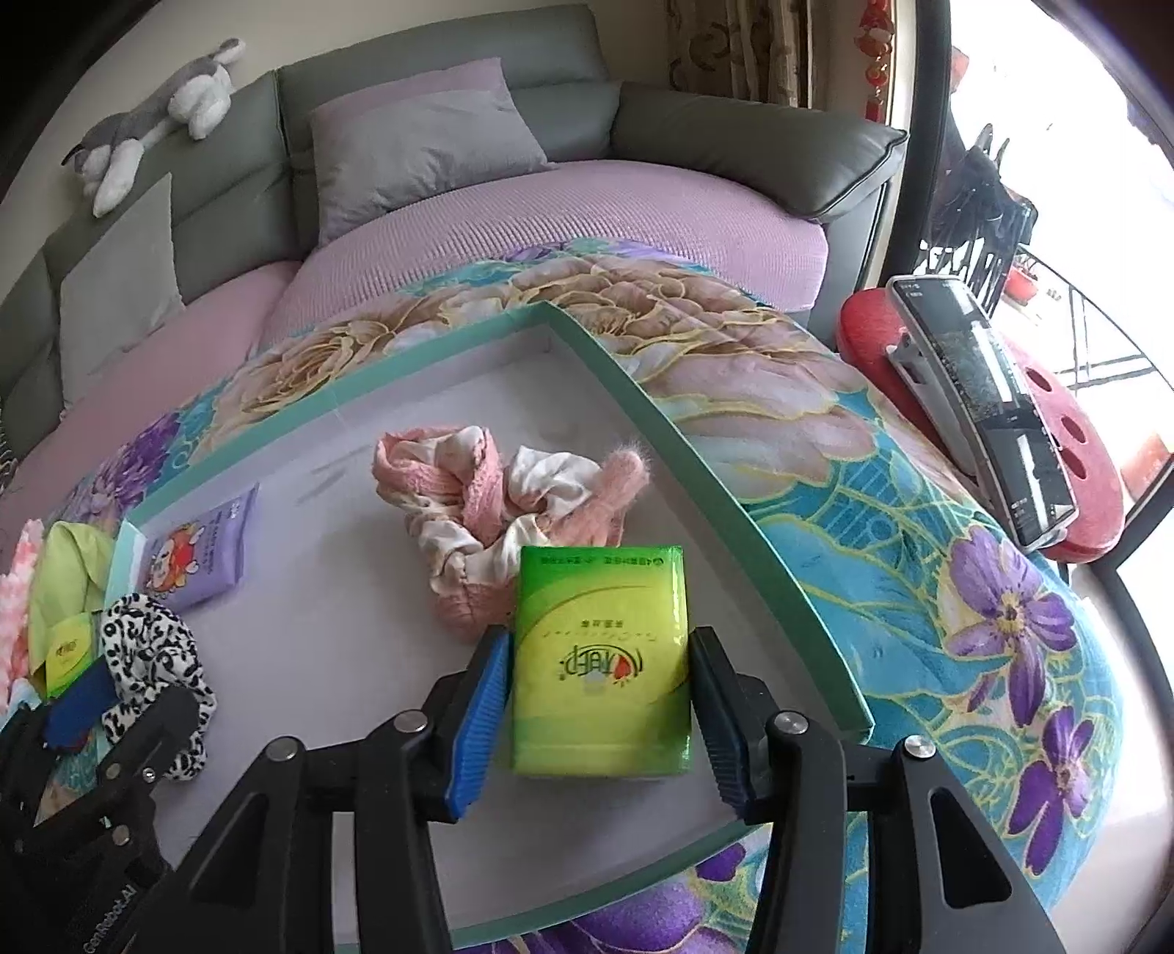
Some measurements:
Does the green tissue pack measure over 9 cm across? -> no
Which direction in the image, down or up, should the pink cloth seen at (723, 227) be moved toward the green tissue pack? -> down
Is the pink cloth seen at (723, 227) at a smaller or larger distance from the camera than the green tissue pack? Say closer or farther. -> farther
